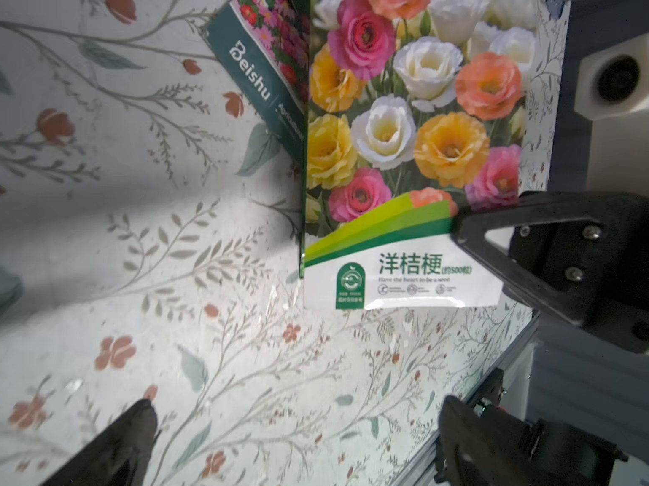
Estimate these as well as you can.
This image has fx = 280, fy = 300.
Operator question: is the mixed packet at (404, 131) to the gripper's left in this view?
Nope.
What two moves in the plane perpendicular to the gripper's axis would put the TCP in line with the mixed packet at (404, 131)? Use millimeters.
Right by 57mm; up by 74mm.
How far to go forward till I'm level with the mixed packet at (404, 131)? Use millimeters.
91mm.
